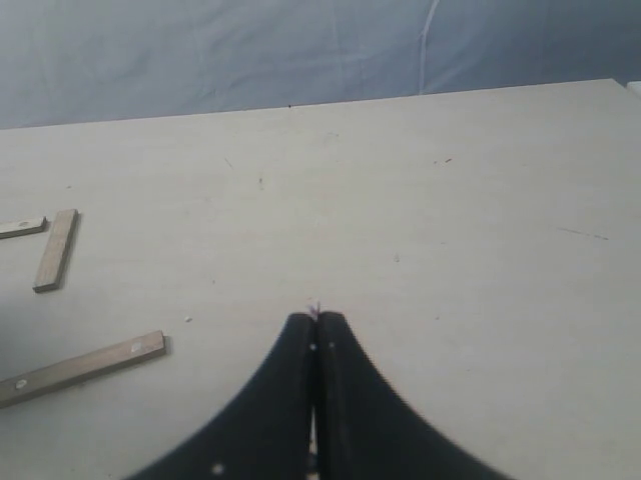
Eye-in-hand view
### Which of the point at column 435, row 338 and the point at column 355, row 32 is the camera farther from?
The point at column 355, row 32

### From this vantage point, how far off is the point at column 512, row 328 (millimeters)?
Roughly 337mm

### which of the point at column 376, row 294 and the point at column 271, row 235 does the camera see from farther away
The point at column 271, row 235

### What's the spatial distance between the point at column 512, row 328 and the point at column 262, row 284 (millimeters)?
Roughly 185mm

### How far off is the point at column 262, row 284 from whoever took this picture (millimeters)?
Roughly 390mm

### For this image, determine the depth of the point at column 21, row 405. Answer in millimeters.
Roughly 317mm

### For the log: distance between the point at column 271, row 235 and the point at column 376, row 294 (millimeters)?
Roughly 117mm

